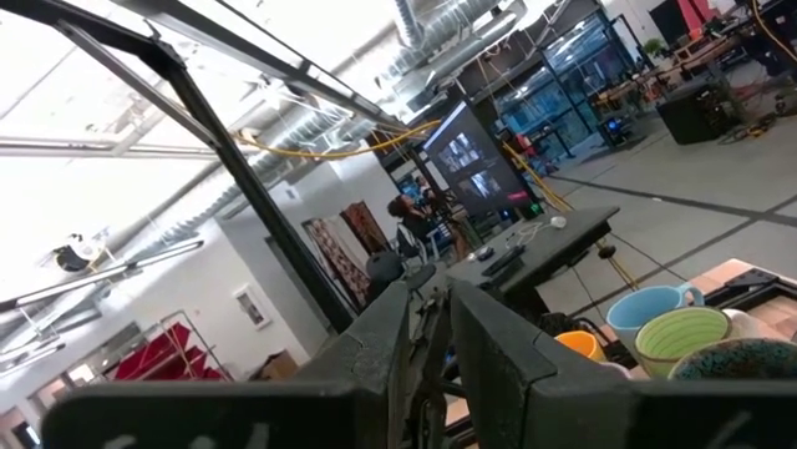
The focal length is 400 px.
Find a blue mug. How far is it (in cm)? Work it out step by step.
Position in the image: (651, 301)
Edge pixels: (619, 338), (680, 285)
Size in pixels = √((680 - 619)² + (338 - 285)²) = 81 px
Physical size ≈ 9.5 cm
Distance from the camera = focal length × physical size / size in pixels = 400 × 9.5 / 81 = 46.9 cm
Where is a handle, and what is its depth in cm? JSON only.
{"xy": [685, 288], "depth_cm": 48.2}
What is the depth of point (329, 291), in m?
0.823
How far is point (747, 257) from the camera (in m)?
2.227
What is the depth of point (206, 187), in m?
4.684
